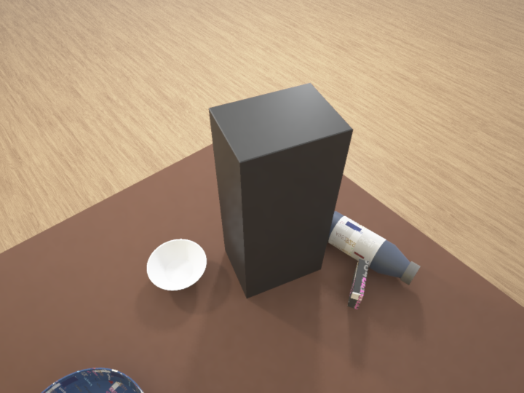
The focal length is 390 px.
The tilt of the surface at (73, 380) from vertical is 6°.
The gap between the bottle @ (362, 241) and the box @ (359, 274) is 0.6 cm.
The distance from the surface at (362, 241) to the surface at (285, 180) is 21.0 cm.
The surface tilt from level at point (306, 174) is 90°.
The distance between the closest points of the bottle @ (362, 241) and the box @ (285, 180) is 1.9 cm.
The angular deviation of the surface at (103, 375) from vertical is 7°.
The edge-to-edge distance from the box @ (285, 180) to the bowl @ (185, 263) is 3.1 cm.
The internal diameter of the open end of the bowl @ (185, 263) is 7.8 cm.
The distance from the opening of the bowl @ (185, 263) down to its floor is 2.0 cm.
